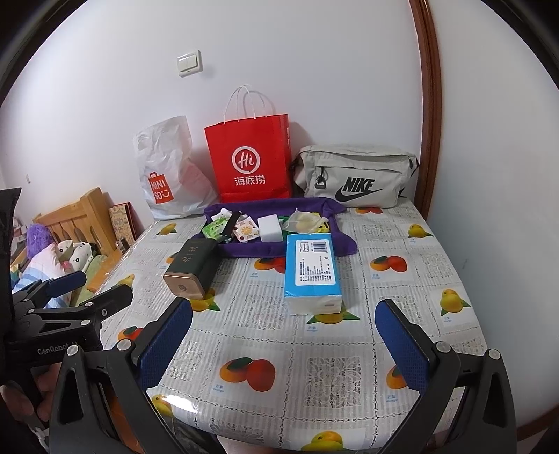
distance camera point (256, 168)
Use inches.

23.8 inches.

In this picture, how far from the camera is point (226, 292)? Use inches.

16.0 inches.

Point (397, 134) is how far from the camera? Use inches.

24.0 inches.

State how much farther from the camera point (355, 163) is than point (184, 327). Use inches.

18.4 inches.

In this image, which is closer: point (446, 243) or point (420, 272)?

Point (420, 272).

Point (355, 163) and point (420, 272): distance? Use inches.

13.6 inches.

